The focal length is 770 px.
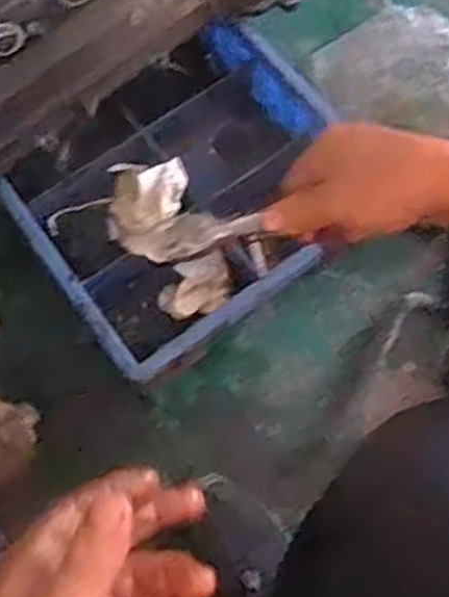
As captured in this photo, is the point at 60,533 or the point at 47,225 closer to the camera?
the point at 60,533

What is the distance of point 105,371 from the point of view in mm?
761

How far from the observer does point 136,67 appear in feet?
2.446

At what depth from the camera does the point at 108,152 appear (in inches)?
30.18

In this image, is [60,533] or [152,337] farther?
[152,337]

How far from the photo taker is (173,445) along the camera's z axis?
0.764 meters

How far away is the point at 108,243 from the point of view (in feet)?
2.509

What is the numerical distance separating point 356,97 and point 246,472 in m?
0.454

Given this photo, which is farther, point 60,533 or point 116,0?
point 116,0

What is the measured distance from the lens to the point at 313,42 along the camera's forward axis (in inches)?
36.07

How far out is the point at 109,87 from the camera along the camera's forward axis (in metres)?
0.744

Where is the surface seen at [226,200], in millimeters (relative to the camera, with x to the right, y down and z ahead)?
(1, -105, 805)

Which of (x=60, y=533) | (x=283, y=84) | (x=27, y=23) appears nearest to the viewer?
(x=60, y=533)

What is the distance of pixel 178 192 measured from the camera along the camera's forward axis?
2.432 feet

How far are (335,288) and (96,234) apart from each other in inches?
9.82

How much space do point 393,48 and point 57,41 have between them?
379 mm

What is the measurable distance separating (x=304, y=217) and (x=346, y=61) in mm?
512

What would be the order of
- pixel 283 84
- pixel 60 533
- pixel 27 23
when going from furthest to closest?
pixel 283 84, pixel 27 23, pixel 60 533

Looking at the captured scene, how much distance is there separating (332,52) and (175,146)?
0.257m

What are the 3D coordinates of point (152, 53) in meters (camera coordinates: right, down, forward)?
(-0.072, -0.244, 0.744)

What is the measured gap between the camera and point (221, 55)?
0.768 meters

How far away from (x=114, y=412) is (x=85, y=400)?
0.098 ft

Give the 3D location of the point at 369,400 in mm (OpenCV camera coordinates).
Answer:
(141, 99, 778)
